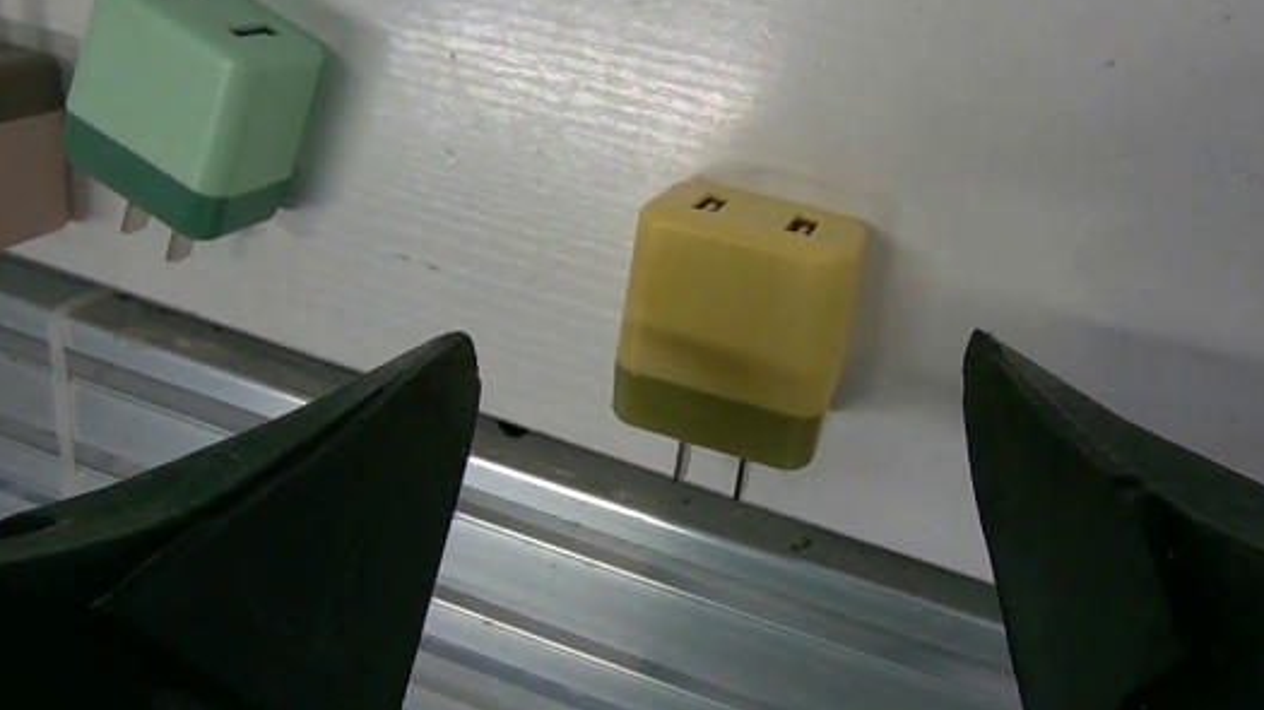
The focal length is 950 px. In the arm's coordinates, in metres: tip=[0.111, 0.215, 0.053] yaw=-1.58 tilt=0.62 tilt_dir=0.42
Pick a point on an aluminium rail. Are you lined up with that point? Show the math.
Aluminium rail: pixel (680, 634)
Going straight down, the gripper lands at: (753, 313)
Gap right in the picture ≈ -0.025 m
Gap up in the picture ≈ -0.096 m
Picture right, in the arm's axes = (cos(yaw), sin(yaw)) = (cos(-1.58), sin(-1.58)) = (-0.009, -1.000)
Picture up, in the arm's axes = (-sin(yaw), cos(yaw)) = (1.000, -0.009)
Move = gap right · picture right + gap up · picture up = -0.025 · (-0.009, -1.000) + (-0.096) · (1.000, -0.009) = (-0.096, 0.026) m
Target = tip + move = (0.111, 0.215) + (-0.096, 0.026) = (0.015, 0.241) m
Distance to move = √((-0.096)² + 0.026²) = 0.099 m
Lined up (within 0.02 m)? 0.099 ≥ 0.02, so no
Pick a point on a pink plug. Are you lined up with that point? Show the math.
Pink plug: pixel (3, 157)
Going straight down, the gripper lands at: (753, 313)
Gap right in the picture ≈ -0.179 m
Gap up in the picture ≈ 0.016 m
Picture right, in the arm's axes = (cos(yaw), sin(yaw)) = (cos(-1.58), sin(-1.58)) = (-0.009, -1.000)
Picture up, in the arm's axes = (-sin(yaw), cos(yaw)) = (1.000, -0.009)
Move = gap right · picture right + gap up · picture up = -0.179 · (-0.009, -1.000) + 0.016 · (1.000, -0.009) = (0.018, 0.179) m
Target = tip + move = (0.111, 0.215) + (0.018, 0.179) = (0.129, 0.394) m
Distance to move = √(0.018² + 0.179²) = 0.180 m
Lined up (within 0.02 m)? 0.180 ≥ 0.02, so no
